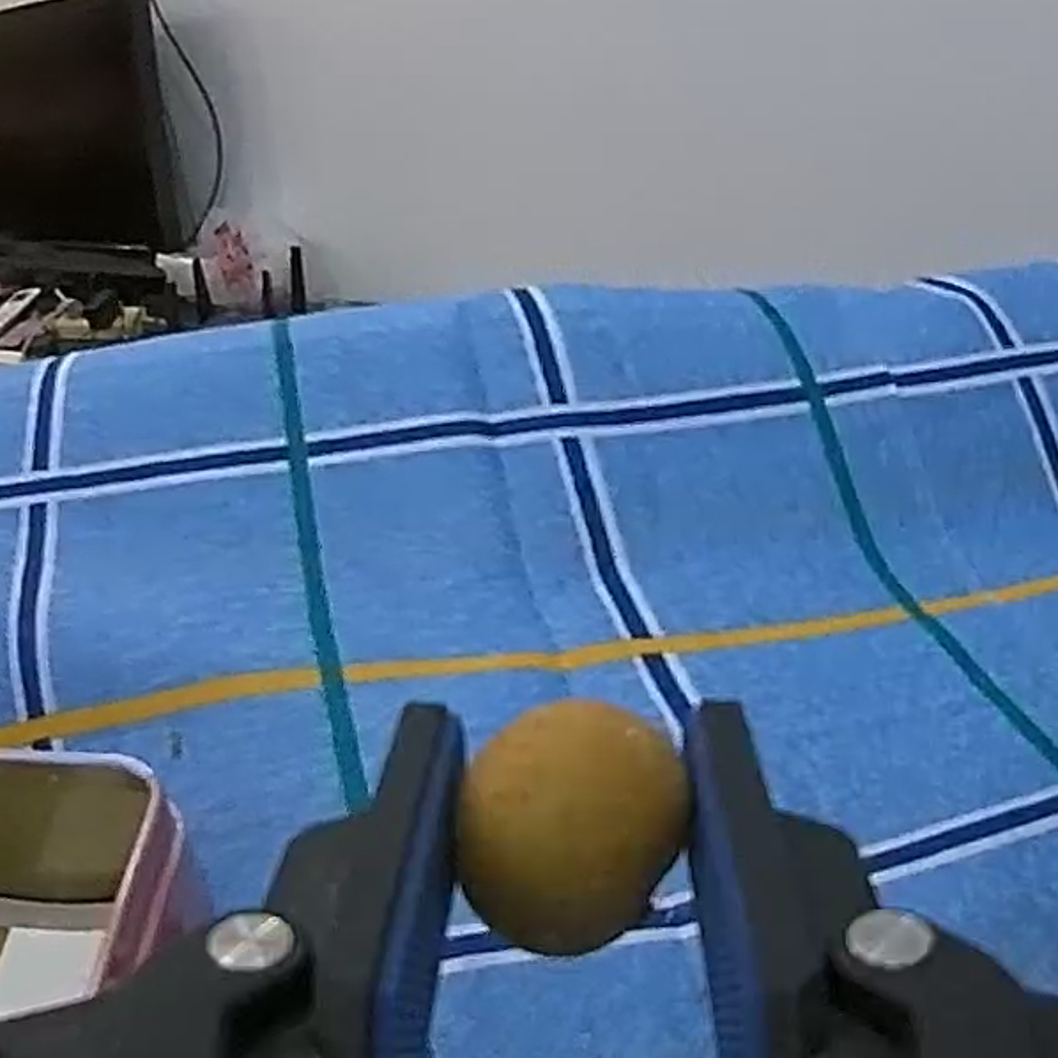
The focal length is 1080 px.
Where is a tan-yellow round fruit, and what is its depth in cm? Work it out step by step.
Position in the image: (577, 798)
Endpoints: (468, 768), (659, 878)
Span in the image = sqrt((659 - 468)**2 + (878 - 768)**2) = 220 px
True span ~ 2.2 cm
Depth = focal length * true span / span in the image = 1080 * 2.2 / 220 = 10.8 cm
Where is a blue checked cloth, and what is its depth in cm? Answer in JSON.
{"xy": [213, 551], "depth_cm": 27.7}
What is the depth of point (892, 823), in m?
0.217
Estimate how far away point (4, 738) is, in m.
0.237
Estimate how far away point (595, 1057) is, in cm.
17.1
